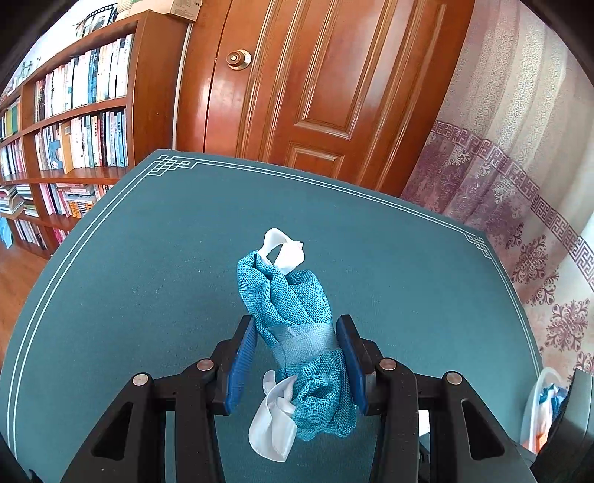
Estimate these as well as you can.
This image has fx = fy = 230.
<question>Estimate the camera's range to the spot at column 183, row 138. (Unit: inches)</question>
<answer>Around 25.5 inches.</answer>
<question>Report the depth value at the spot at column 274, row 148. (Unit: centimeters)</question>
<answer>Around 68.0 centimeters.</answer>
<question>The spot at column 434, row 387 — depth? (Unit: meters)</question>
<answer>Around 0.064 meters.</answer>
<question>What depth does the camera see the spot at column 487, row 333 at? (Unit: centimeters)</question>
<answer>Around 23.2 centimeters.</answer>
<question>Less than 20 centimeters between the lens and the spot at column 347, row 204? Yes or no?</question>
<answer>No.</answer>
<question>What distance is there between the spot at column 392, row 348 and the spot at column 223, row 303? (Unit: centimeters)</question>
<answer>Around 16.1 centimeters.</answer>
